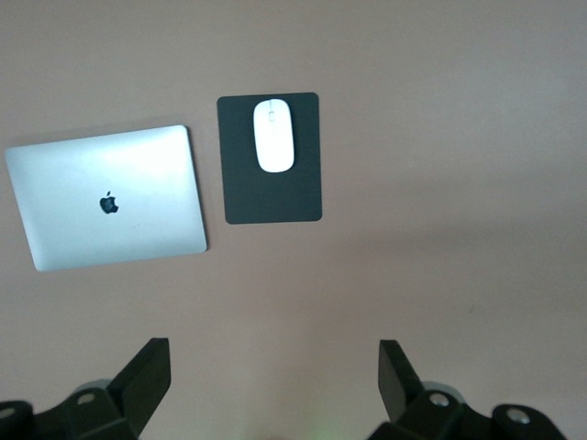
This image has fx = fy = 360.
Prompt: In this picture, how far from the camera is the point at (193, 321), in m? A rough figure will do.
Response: It's 0.64 metres away.

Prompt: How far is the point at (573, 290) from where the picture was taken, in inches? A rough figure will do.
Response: I'd estimate 25 inches.

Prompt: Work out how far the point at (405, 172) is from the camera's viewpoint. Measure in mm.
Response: Depth: 591 millimetres.

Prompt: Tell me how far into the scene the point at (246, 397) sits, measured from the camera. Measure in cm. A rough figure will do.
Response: About 67 centimetres from the camera.

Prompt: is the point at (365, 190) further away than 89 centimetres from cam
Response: no

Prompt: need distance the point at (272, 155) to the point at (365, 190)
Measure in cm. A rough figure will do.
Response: That's roughly 17 centimetres.

